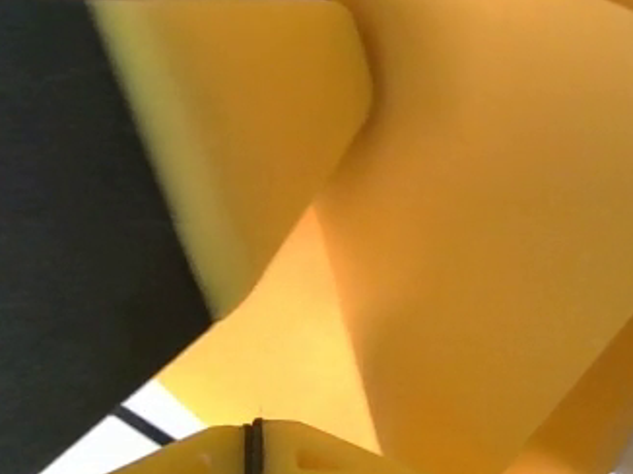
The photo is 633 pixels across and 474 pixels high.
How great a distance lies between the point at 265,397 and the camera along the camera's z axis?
0.440 feet

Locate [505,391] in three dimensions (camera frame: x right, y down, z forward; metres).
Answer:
(0.025, 0.021, 0.108)

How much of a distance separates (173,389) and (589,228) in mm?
85

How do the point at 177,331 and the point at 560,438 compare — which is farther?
the point at 560,438

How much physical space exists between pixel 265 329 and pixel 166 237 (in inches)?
2.17

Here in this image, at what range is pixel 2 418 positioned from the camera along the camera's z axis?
3.17 inches

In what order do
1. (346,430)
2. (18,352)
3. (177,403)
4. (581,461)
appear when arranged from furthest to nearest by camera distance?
(177,403)
(346,430)
(581,461)
(18,352)

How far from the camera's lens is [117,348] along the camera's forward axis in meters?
0.08

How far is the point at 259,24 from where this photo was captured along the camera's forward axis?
83 mm

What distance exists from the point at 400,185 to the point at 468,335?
0.89 inches

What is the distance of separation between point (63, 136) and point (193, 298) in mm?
22

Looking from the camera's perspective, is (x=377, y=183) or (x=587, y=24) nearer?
(x=587, y=24)

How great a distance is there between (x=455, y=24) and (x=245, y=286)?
4.5 centimetres

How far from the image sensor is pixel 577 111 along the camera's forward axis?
0.09 meters

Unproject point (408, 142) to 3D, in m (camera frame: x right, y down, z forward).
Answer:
(0.013, -0.013, 0.108)

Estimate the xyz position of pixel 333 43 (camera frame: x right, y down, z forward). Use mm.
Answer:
(2, -24, 96)

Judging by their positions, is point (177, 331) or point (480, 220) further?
point (480, 220)

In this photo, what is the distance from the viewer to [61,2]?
68 mm

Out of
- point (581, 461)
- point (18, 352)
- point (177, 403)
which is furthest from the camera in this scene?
point (177, 403)

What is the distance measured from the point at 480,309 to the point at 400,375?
0.68 inches

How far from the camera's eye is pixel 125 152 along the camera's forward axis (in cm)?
7.4

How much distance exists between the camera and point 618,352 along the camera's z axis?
0.10 metres

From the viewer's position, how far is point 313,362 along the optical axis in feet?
0.41
